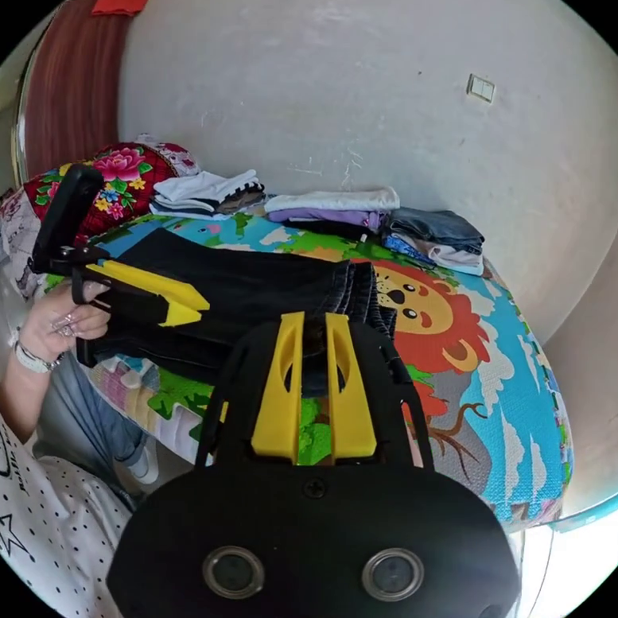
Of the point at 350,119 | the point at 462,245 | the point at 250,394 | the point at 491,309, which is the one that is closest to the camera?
the point at 250,394

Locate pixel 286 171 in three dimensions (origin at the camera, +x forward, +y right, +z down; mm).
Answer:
(894, -102, -613)

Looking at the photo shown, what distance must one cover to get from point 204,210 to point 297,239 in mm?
361

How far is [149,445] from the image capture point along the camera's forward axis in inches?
22.39

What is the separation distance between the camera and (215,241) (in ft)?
1.941

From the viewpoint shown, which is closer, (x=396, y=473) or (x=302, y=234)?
(x=396, y=473)

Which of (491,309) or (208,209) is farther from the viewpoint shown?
(208,209)

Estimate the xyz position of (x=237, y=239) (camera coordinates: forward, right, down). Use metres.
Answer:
(0.607, -0.205, -0.198)

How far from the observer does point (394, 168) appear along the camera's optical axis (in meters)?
0.756

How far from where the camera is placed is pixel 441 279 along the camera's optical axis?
543 millimetres

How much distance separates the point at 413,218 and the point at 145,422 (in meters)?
0.778

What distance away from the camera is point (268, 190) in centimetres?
96.6

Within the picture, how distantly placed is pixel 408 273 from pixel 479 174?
0.615 m

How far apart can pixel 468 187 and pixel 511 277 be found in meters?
0.509

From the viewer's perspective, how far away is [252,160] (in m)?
0.896

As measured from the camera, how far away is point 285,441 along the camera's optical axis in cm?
5.9

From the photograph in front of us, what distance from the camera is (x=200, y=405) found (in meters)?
0.240

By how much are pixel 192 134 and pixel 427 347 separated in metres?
1.353

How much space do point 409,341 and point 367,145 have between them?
0.803 m

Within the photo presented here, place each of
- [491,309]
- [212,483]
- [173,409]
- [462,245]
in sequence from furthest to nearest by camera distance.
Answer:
[462,245] → [491,309] → [173,409] → [212,483]

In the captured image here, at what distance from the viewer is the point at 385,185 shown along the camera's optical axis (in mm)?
813

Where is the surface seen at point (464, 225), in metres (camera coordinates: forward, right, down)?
(0.595, 0.500, -0.275)

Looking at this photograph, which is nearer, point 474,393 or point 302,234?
point 474,393
